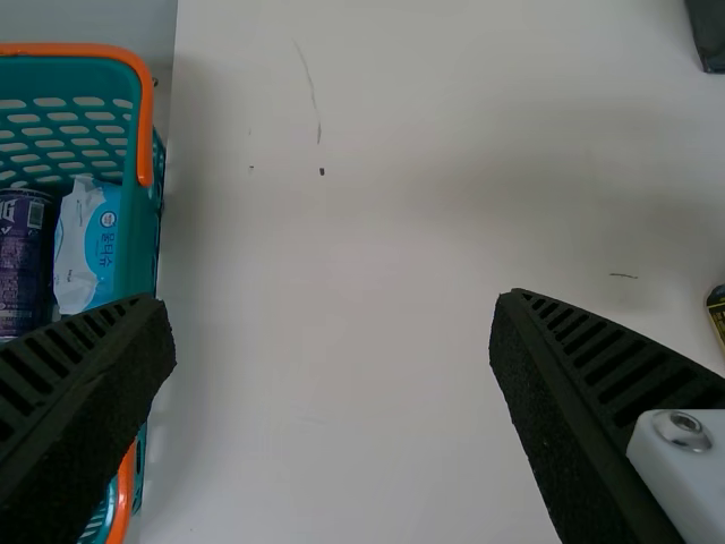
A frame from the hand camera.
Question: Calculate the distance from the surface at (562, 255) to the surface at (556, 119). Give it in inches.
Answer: 4.9

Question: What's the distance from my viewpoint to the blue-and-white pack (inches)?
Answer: 17.7

